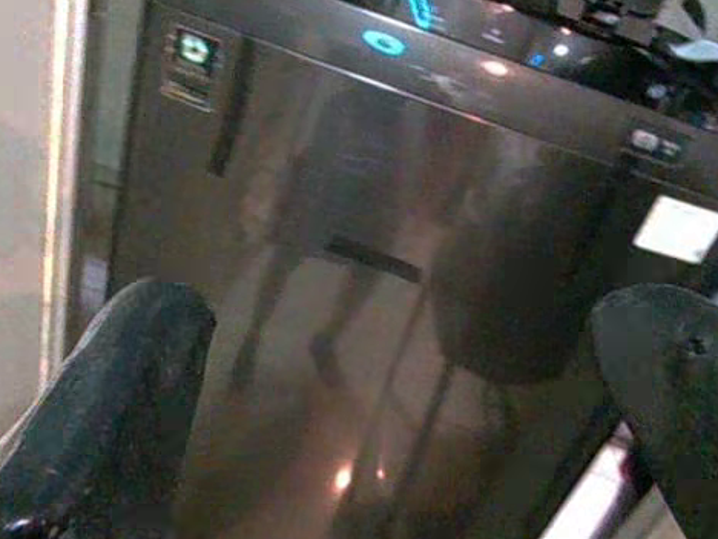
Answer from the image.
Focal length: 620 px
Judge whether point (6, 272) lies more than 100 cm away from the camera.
No

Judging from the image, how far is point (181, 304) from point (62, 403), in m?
They're about 0.027 m apart.

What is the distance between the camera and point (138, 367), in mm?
It's 71 mm away.

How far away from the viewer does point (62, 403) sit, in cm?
It's about 6.4 cm away.

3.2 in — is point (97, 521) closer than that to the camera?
Yes

